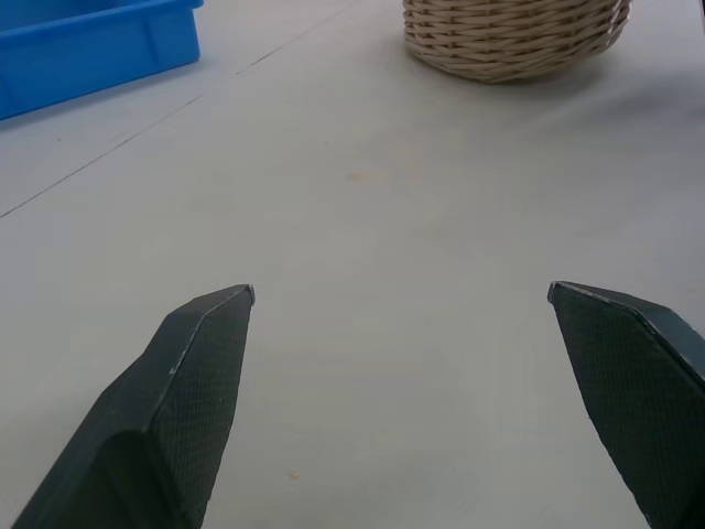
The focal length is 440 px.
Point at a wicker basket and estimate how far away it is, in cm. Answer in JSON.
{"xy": [512, 38], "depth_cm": 32.9}
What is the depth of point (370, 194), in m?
0.262
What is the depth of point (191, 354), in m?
0.066
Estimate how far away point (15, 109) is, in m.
0.347
